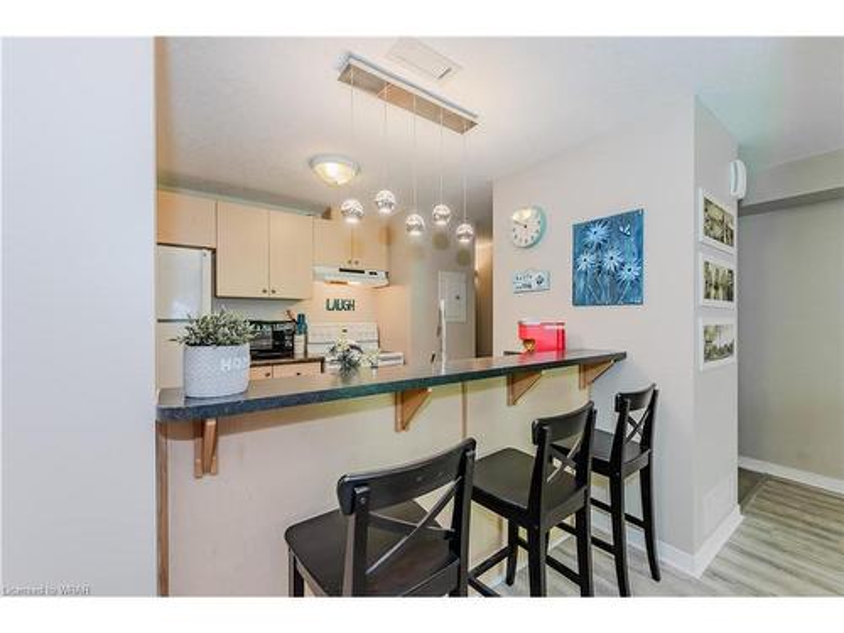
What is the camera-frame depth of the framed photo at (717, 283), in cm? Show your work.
Opposite edges: (717, 258), (718, 305)
Real span parallel to the image plane ≈ 26.7 cm
Span in the image = sqrt((718 - 717)^2 + (305 - 258)^2) = 47 px
Focal length ≈ 370 px
Depth = focal length * real span / span in the image = 370 * 26.7 / 47 = 210.2 cm
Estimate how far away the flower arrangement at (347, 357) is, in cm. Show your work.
Opposite edges: (325, 357), (364, 357)
Real span parallel to the image plane ≈ 15.3 cm
Span in the image = 364 - 325 = 39 px
Depth = focal length * real span / span in the image = 370 * 15.3 / 39 = 145.2 cm
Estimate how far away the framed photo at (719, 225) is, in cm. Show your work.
Opposite edges: (700, 190), (734, 252)
Real span parallel to the image plane ≈ 39.9 cm
Span in the image = sqrt((734 - 700)^2 + (252 - 190)^2) = 71 px
Depth = focal length * real span / span in the image = 370 * 39.9 / 71 = 207.9 cm
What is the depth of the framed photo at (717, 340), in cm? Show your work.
Opposite edges: (717, 317), (717, 364)
Real span parallel to the image plane ≈ 26.9 cm
Span in the image = 364 - 317 = 47 px
Depth = focal length * real span / span in the image = 370 * 26.9 / 47 = 211.8 cm
